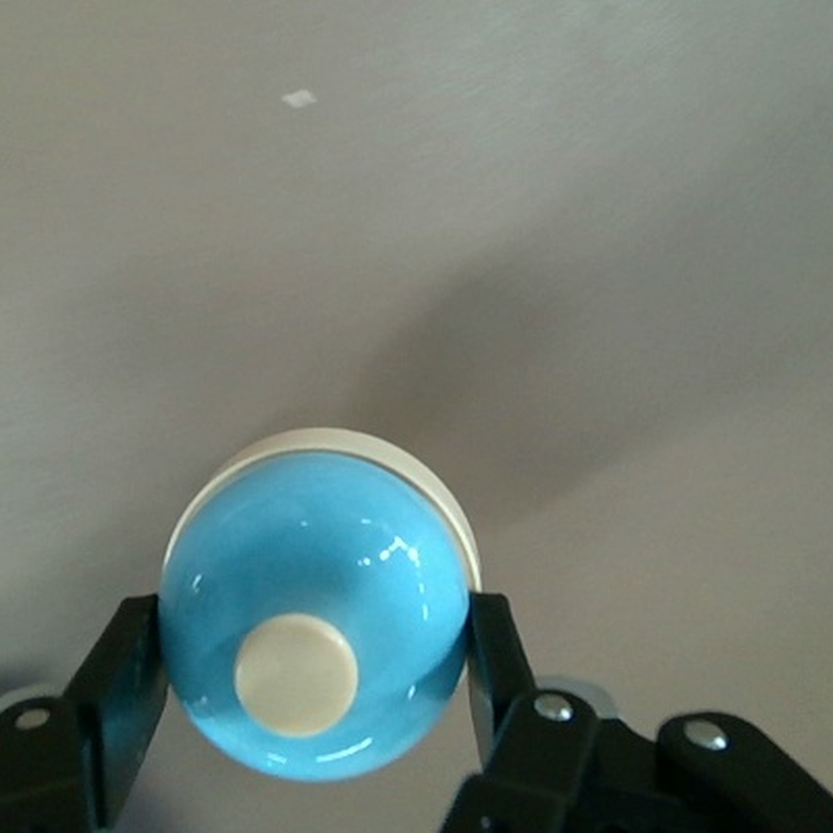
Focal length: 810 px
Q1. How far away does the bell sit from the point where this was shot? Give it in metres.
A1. roughly 0.123 m

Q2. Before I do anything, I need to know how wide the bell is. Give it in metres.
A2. roughly 0.053 m

